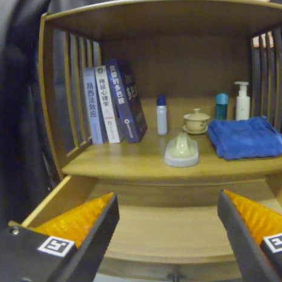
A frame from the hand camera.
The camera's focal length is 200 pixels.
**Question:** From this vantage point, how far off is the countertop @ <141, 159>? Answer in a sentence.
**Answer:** Seen from the camera, the countertop @ <141, 159> lies at a depth of 0.470 metres.

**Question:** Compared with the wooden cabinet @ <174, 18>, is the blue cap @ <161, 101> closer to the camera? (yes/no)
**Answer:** No

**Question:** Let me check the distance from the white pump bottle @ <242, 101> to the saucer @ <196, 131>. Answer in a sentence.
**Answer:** The distance of the white pump bottle @ <242, 101> from the saucer @ <196, 131> is about 0.185 metres.

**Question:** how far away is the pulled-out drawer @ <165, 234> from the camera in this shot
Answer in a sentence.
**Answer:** The estimated depth of the pulled-out drawer @ <165, 234> from the camera is 0.366 metres.

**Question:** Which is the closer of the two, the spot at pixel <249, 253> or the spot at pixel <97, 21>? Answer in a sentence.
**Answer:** Looking at the spot at pixel <249, 253> and the spot at pixel <97, 21>, what sits nearer the lens is the spot at pixel <249, 253>.

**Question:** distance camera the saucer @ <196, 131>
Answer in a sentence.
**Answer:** The saucer @ <196, 131> sits 0.585 metres from the camera.

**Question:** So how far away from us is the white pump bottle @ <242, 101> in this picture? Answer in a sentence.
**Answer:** Looking through the camera, the white pump bottle @ <242, 101> is about 0.542 metres away.

